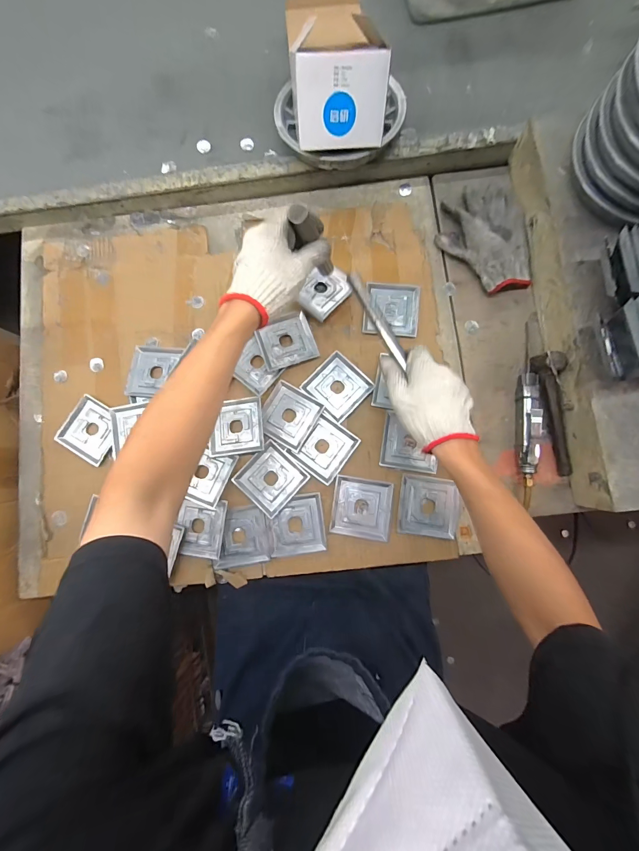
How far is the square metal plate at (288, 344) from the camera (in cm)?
54.3
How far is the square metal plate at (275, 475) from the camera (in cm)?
51.6
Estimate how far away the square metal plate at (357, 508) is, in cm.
50.7
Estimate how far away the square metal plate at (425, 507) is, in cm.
49.9
